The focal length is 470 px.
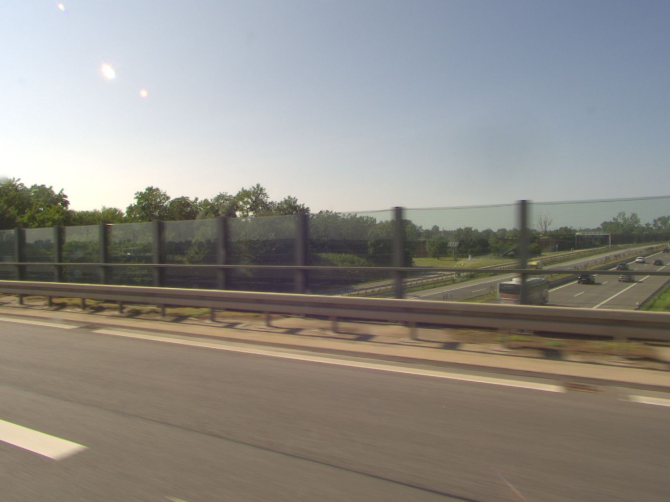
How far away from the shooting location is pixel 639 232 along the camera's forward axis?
7.07m

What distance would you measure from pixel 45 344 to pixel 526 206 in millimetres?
7966

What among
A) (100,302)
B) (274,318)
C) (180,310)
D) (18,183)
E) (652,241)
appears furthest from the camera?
(18,183)

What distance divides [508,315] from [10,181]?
7975 centimetres

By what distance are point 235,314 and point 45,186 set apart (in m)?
80.9

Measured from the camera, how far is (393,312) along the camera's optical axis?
7085 millimetres

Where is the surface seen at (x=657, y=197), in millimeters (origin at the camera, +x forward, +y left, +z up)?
(6887, -4406, 711)

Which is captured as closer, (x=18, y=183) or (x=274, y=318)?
(x=274, y=318)

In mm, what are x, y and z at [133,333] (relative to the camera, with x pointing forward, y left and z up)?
(8426, 3747, -1472)

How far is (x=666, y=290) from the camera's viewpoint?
6899 mm

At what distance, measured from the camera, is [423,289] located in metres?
8.47

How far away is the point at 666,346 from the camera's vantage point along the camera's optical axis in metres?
6.86

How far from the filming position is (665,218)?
22.7ft

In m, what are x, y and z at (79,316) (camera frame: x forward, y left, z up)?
(9.90, 5.63, -1.39)

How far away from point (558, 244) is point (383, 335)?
299 centimetres

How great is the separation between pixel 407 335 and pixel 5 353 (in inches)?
243

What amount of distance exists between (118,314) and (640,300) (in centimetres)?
963

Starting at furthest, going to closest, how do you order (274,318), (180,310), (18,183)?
(18,183), (180,310), (274,318)

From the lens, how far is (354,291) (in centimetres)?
896

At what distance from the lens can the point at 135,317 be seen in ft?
31.5

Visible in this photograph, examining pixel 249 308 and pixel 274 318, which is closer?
pixel 249 308

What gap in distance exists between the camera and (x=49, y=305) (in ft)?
36.9

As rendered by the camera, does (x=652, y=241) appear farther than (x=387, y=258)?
No
